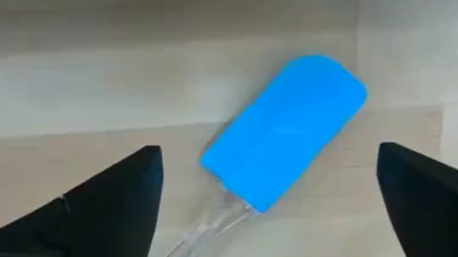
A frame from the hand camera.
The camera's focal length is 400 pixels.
- the blue spatula at (x=283, y=134) from gripper fingertips: 39 mm.
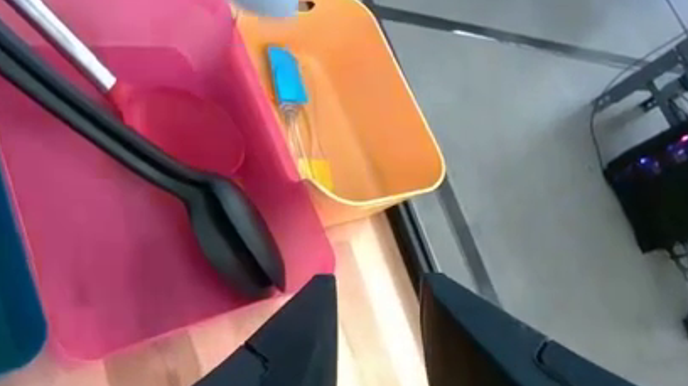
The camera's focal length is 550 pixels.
- the small whisk at (x=289, y=91) from gripper fingertips: 403 mm.
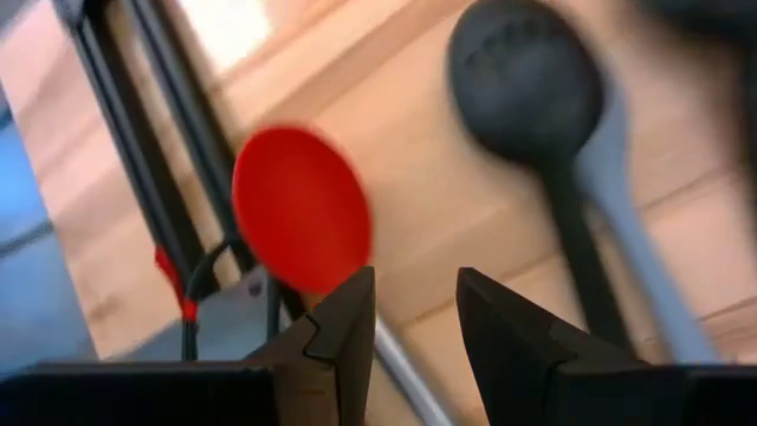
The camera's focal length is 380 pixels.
- the red spatula at (x=301, y=207) from gripper fingertips: 128 mm.
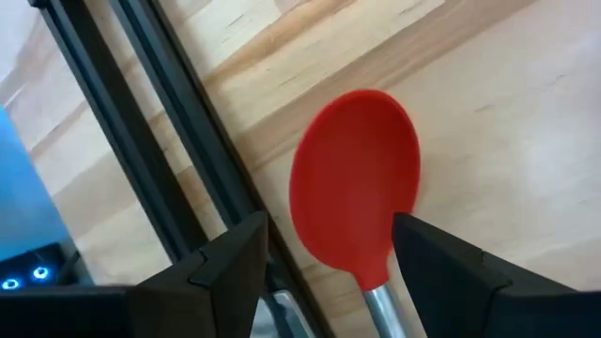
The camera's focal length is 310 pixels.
- the red spatula at (x=355, y=183) from gripper fingertips: 46 mm.
